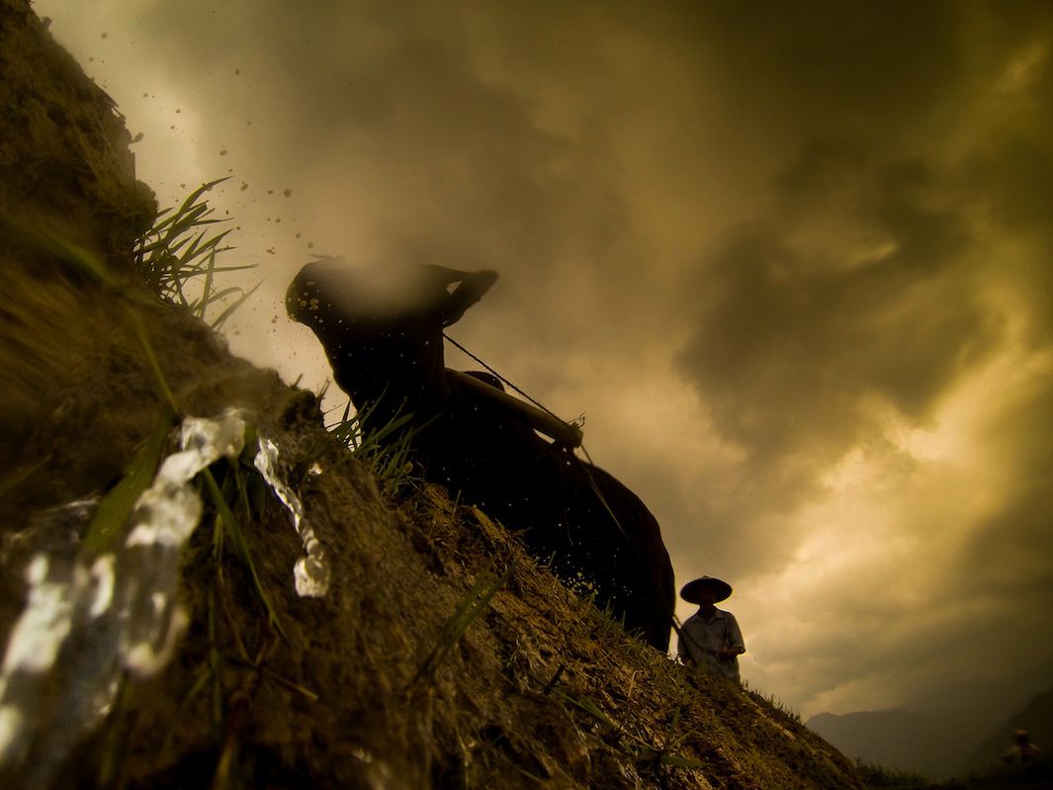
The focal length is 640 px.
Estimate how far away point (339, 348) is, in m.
2.334
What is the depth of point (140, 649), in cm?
75.9
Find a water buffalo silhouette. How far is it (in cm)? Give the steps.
Pixel: (484, 432)
Endpoints: (313, 261), (670, 618)
Span in pixels = √((670 - 313)² + (618 - 261)²) = 505 px
Physical span ≈ 222.0 cm
Depth = focal length × physical span / span in pixels = 640 × 222.0 / 505 = 281.3 cm
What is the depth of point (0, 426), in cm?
82.7
